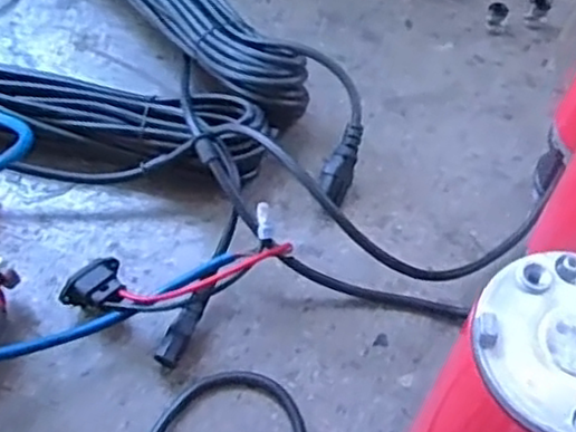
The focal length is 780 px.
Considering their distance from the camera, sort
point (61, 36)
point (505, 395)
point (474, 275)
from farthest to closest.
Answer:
point (61, 36), point (474, 275), point (505, 395)

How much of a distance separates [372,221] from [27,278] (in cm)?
25.3

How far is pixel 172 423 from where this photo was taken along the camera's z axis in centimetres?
50.1

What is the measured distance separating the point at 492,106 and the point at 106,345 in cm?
37.6

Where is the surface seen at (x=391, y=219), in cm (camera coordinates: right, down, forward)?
(8.0, 0.3, 59.7)

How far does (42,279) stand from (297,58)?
0.256 m

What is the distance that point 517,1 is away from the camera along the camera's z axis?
0.742 meters

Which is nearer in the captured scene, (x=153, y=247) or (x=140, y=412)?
(x=140, y=412)

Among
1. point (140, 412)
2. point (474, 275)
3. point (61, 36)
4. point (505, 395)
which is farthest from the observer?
point (61, 36)

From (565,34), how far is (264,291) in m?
0.394

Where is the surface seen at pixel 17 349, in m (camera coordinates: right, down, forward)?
(-0.165, 0.082, 0.484)

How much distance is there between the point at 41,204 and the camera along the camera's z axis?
23.39 inches

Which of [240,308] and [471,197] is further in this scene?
[471,197]

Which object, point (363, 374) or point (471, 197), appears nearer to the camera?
point (363, 374)

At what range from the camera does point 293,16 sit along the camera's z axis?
721mm

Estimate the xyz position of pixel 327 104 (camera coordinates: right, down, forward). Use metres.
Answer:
(0.034, -0.094, 0.652)

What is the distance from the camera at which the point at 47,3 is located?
2.363 feet

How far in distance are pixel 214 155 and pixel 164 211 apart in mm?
74

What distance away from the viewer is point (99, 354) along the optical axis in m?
0.520

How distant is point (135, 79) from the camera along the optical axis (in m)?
0.665

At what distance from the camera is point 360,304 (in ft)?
1.809

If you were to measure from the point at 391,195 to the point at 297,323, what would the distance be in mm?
135

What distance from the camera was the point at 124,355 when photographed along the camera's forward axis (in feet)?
1.713
